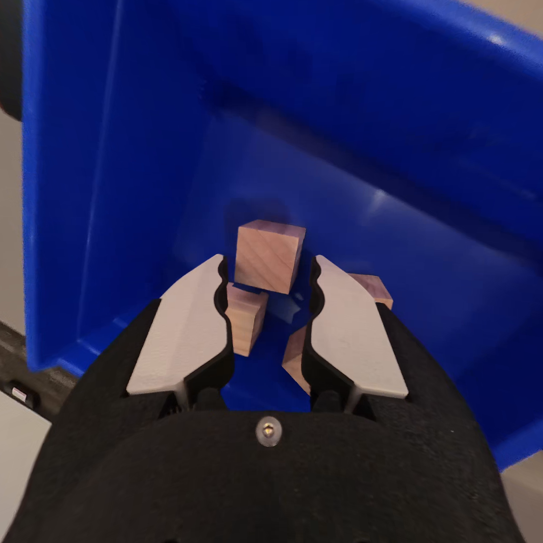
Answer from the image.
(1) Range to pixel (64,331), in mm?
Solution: 143 mm
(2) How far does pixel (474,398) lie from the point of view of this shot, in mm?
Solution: 166 mm
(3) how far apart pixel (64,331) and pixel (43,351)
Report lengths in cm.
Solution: 1.4 cm
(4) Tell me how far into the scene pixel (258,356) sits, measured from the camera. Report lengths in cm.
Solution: 21.0 cm
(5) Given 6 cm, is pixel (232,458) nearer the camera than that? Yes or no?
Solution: yes
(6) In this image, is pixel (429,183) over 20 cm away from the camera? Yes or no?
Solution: no
